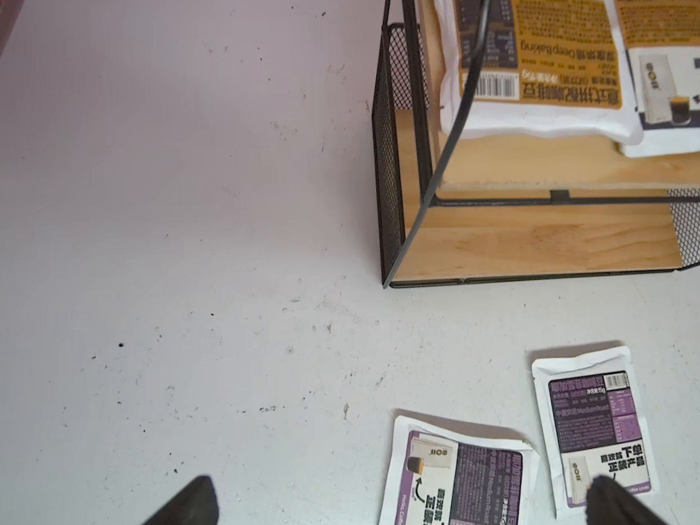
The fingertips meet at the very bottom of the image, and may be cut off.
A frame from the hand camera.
1. If I'm looking through this camera, how far away is the bag at (554, 88)?
175 mm
2. To aim at the bag at (554, 88), where should the TCP go, across and up or down?
71 mm to the right; 84 mm up
